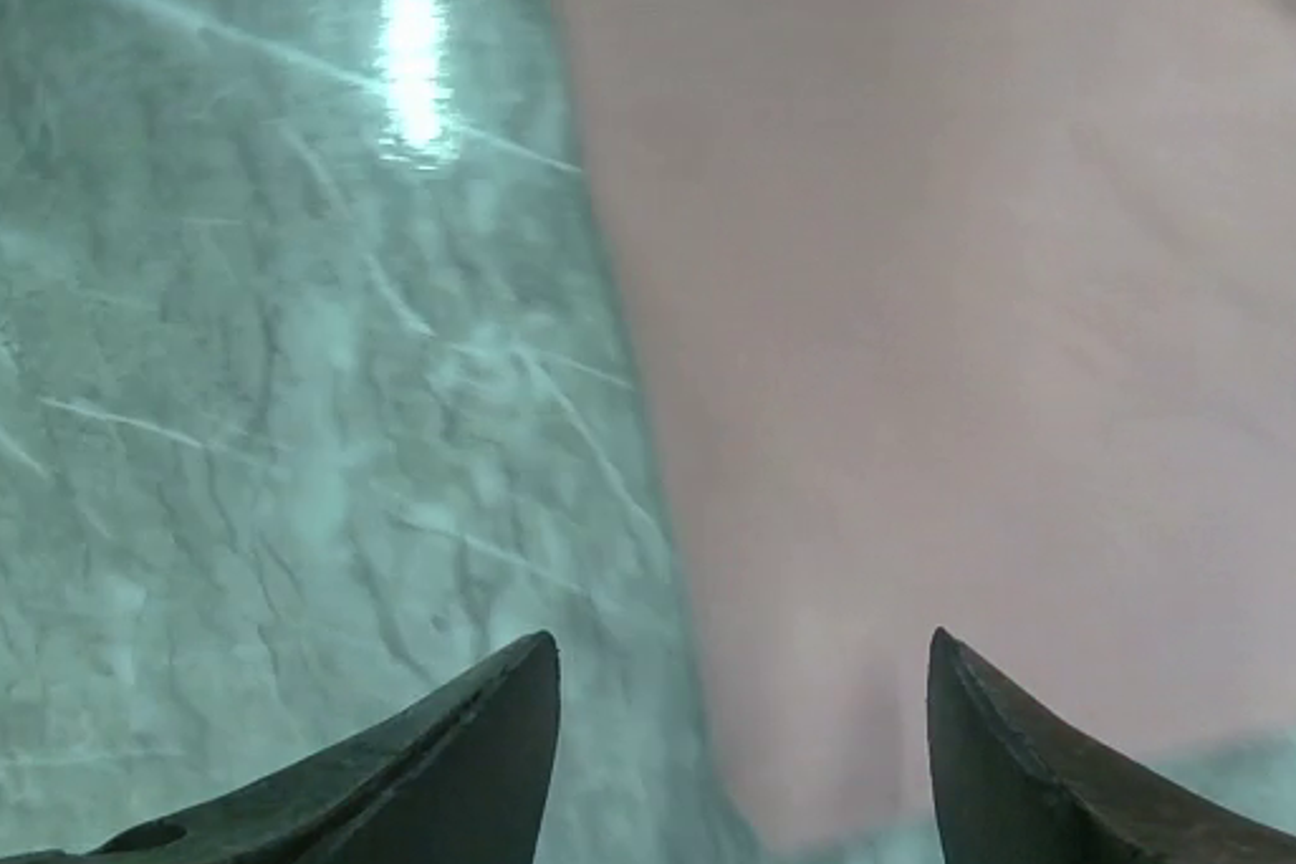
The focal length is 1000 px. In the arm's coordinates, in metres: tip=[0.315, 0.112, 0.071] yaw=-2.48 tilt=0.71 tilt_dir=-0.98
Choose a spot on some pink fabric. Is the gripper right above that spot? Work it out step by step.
Pink fabric: pixel (1092, 291)
Going straight down, the gripper lands at: (733, 583)
Gap right in the image ≈ 0.071 m
Gap up in the image ≈ 0.057 m
Image right, in the arm's axes = (cos(yaw), sin(yaw)) = (cos(-2.48), sin(-2.48)) = (-0.789, -0.614)
Image up, in the arm's axes = (-sin(yaw), cos(yaw)) = (0.614, -0.789)
Move = gap right × image right + gap up × image up = 0.071 × (-0.789, -0.614) + 0.057 × (0.614, -0.789) = (-0.021, -0.089) m
New position = tip + move = (0.315, 0.112) + (-0.021, -0.089) = (0.294, 0.023) m
Length of the move = √((-0.021)² + (-0.089)²) = 0.091 m
Lined up (within 0.02 m)? 0.091 ≥ 0.02, so no
